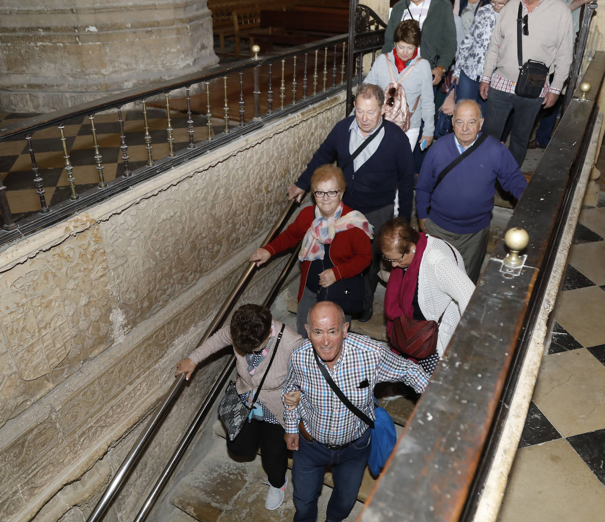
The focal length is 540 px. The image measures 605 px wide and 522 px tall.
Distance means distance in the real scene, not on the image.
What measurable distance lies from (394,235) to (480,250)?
114cm

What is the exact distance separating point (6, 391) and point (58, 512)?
96 centimetres

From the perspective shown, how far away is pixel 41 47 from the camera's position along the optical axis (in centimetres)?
505

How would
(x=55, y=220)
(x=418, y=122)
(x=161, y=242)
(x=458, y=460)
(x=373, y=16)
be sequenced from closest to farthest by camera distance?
(x=458, y=460) < (x=55, y=220) < (x=161, y=242) < (x=418, y=122) < (x=373, y=16)

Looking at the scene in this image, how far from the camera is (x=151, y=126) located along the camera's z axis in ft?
14.9

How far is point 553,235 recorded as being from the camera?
6.27 ft

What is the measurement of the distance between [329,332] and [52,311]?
1.44m

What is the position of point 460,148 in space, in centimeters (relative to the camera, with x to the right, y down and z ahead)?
(91, -64, 310)

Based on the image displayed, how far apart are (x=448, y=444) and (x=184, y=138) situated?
3.64 metres

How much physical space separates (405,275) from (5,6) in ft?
15.1

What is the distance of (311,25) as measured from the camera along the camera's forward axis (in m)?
8.61

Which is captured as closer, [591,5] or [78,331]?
[78,331]

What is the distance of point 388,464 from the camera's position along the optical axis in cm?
97

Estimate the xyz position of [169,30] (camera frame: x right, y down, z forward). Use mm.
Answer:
(-1324, -2296, 5406)

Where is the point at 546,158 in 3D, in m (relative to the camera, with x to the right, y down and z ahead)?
(1.07, -0.45, 2.37)

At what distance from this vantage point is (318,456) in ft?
8.79

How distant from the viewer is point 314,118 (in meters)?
4.62

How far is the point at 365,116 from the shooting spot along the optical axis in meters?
3.26

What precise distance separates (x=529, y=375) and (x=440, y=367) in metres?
0.67

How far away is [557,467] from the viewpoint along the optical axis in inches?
97.0

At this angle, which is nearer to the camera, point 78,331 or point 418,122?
point 78,331

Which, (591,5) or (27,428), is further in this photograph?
(591,5)

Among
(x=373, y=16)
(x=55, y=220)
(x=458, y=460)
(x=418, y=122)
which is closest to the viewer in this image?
(x=458, y=460)
